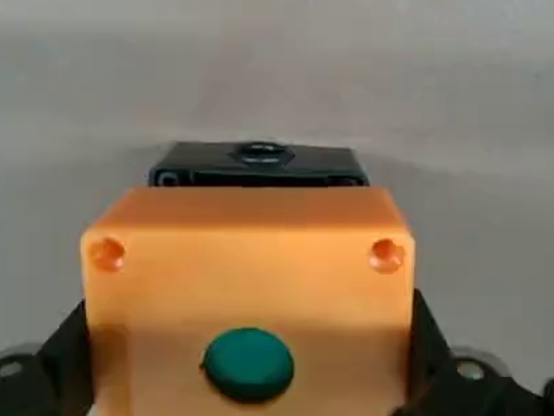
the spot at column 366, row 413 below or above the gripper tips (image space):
below
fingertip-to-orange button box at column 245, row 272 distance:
1.7 inches
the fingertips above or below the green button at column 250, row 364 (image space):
above
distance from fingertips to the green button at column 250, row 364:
1.4 inches
